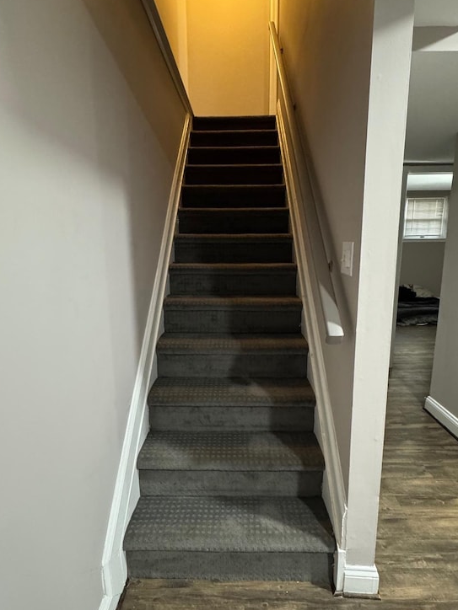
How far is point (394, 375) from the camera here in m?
3.52

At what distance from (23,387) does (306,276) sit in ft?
4.95

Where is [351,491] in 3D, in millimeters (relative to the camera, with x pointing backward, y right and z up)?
(-1272, 447, -682)

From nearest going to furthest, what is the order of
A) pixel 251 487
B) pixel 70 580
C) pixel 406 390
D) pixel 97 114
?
1. pixel 70 580
2. pixel 97 114
3. pixel 251 487
4. pixel 406 390

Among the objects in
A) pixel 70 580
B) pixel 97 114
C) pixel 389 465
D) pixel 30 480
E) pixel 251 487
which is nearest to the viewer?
pixel 30 480

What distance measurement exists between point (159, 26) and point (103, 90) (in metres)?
1.20

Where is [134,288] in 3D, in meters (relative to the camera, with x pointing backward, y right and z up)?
(-1.64, -0.44, 0.08)

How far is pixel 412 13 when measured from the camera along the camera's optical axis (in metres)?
0.99

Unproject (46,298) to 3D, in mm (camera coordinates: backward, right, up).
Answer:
(-888, -456, 15)

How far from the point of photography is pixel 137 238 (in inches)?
66.4

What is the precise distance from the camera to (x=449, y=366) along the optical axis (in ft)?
8.27

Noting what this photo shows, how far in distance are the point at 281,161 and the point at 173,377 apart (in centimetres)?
205

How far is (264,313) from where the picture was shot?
204 cm

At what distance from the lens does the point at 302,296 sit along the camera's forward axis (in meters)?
1.99

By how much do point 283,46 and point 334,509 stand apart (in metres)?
3.46

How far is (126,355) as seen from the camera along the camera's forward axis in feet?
4.96

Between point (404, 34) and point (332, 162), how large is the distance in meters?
0.50

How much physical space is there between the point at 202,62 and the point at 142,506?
4.51 m

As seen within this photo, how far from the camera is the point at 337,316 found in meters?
1.21

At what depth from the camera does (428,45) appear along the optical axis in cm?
134

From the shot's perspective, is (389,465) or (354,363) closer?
(354,363)

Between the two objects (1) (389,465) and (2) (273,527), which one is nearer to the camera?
(2) (273,527)

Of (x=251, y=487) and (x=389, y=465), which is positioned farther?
(x=389, y=465)
